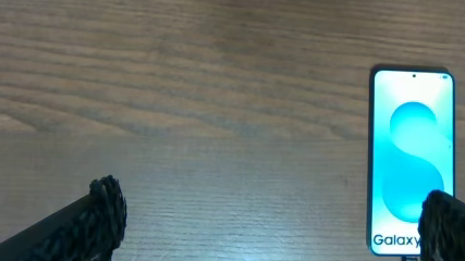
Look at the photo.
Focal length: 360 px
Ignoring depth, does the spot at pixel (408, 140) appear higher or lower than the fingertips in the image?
higher
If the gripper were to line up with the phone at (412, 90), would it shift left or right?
right
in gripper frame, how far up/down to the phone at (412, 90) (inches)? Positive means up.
-2.6
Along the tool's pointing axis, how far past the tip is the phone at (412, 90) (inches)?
8.0
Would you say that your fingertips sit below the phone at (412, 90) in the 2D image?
yes
